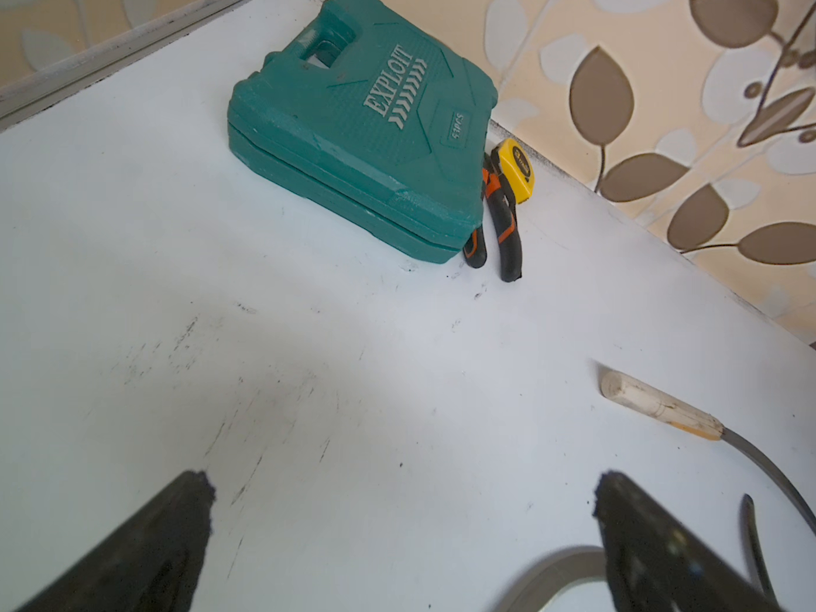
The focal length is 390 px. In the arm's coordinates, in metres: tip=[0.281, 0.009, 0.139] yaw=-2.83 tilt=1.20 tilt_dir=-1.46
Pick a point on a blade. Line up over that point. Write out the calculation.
Blade: at (731, 436)
Where the gripper would land: (278, 548)
Gap right in the image: about 0.423 m
Gap up in the image: about 0.102 m
Image right, in the arm's axes = (cos(yaw), sin(yaw)) = (cos(-2.83), sin(-2.83)) = (-0.952, -0.307)
Image up, in the arm's axes = (-sin(yaw), cos(yaw)) = (0.307, -0.952)
Move = gap right * image right + gap up * image up = 0.423 * (-0.952, -0.307) + 0.102 * (0.307, -0.952) = (-0.371, -0.227) m
New position = tip + move = (0.281, 0.009) + (-0.371, -0.227) = (-0.090, -0.218) m
Length of the move = sqrt((-0.371)^2 + (-0.227)^2) = 0.435 m
Already lined up (within 0.02 m)? 0.435 >= 0.02, so no
